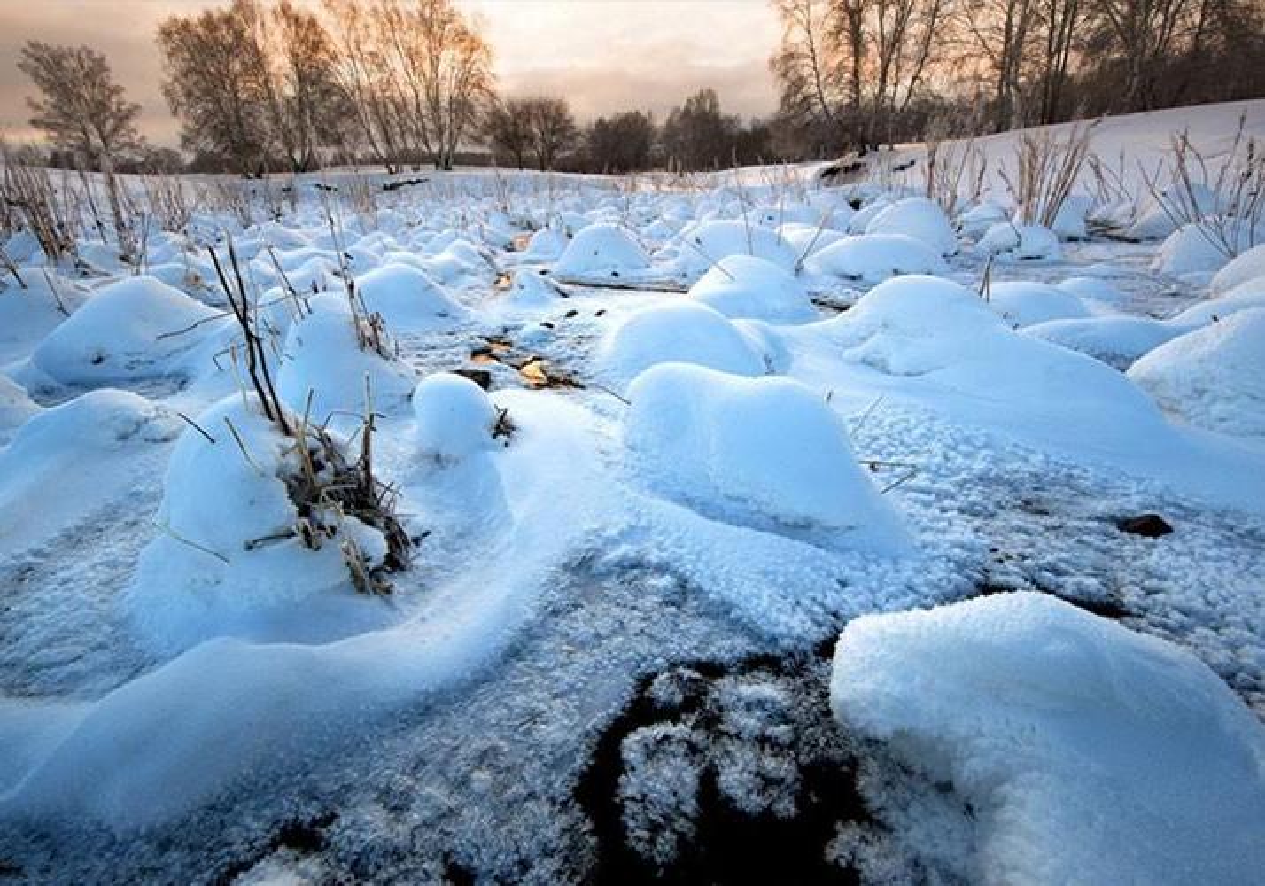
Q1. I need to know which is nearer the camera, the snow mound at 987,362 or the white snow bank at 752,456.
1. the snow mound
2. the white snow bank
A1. 2

